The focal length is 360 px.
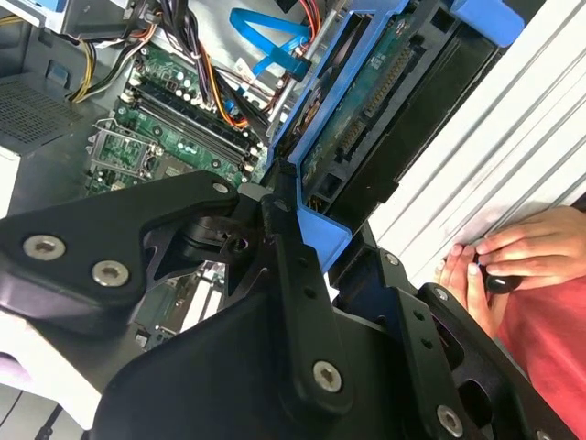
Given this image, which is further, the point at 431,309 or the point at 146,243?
the point at 431,309

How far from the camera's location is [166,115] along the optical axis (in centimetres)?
40.5

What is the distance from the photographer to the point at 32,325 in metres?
0.064

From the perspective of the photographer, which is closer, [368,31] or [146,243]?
[146,243]

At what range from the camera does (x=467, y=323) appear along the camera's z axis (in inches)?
4.36

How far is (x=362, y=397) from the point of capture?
0.237 ft

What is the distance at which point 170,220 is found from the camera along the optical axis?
0.092 meters

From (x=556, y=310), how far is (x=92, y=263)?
76.0 cm

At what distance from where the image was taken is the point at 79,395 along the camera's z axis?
64mm

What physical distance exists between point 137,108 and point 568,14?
465mm

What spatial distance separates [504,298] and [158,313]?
458mm

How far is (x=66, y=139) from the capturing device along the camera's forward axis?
35.0cm

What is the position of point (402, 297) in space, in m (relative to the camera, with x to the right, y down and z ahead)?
(0.031, 0.022, 0.100)

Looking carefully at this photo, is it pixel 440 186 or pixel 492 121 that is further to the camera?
pixel 440 186

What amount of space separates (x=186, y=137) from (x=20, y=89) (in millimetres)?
166

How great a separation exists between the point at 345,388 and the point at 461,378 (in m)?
0.058

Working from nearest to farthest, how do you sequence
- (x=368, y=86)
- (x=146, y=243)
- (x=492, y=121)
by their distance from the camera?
(x=146, y=243) → (x=368, y=86) → (x=492, y=121)

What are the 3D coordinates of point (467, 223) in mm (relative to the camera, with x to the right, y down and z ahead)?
(237, 8, 486)

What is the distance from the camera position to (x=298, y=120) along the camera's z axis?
194mm

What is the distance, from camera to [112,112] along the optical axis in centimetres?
41.9

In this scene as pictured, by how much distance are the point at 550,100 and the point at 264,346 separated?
475 millimetres

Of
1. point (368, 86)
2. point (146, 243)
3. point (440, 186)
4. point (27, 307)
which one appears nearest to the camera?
point (27, 307)

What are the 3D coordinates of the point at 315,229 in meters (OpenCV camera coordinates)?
(0.008, 0.004, 0.128)
